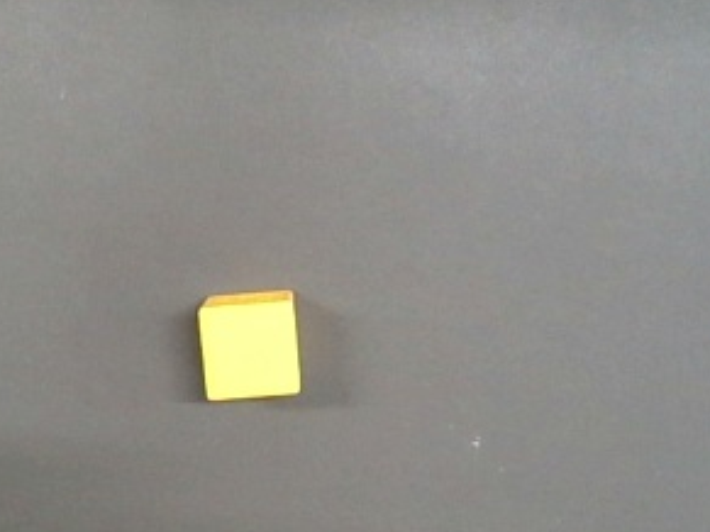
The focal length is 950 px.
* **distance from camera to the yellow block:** 500 millimetres
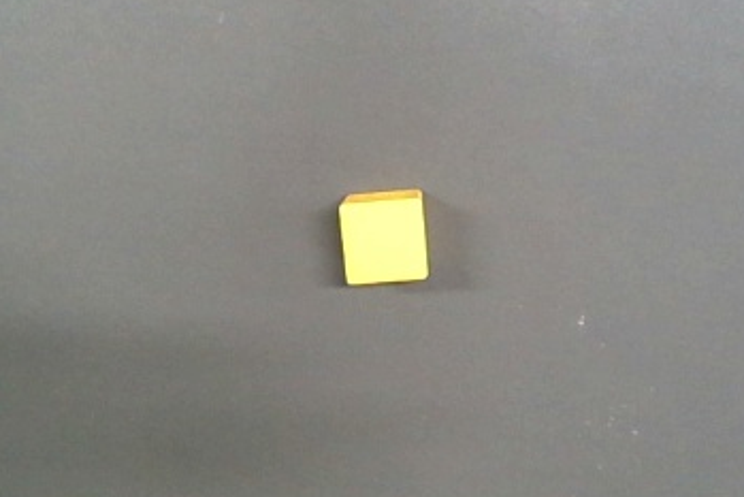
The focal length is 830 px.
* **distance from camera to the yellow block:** 503 millimetres
